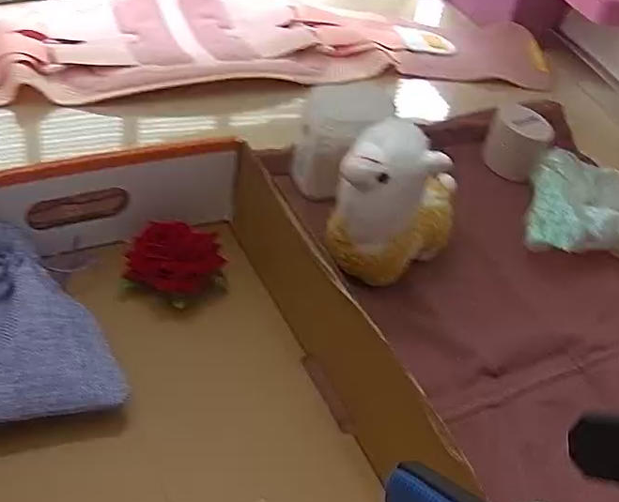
(1) From the camera's point of view, which is nearer: the lilac drawstring pouch at x=30, y=351 or the mint crinkled bag at x=594, y=220?
Solution: The lilac drawstring pouch
(2) Which is closer: the surface at x=289, y=140, the white-and-yellow plush alpaca at x=392, y=215?
Solution: The white-and-yellow plush alpaca at x=392, y=215
(3) How far is it from the lilac drawstring pouch at x=30, y=351 over to the surface at x=221, y=212 in inches?
Solution: 7.4 inches
(4) Determine whether the red fabric rose at x=176, y=257 or the surface at x=480, y=173 is closer to the camera.
Solution: The red fabric rose at x=176, y=257
(5) how much behind the surface at x=258, y=494 is the surface at x=221, y=212
I need it in inches.
Solution: 5.3 inches
(6) Is the gap between the camera and the open cardboard box at x=359, y=332 smaller than 10 inches? (yes/no)
Solution: No
(7) Give me the range from the camera to the surface at x=257, y=113. I need it in inches.
Solution: 24.5 inches
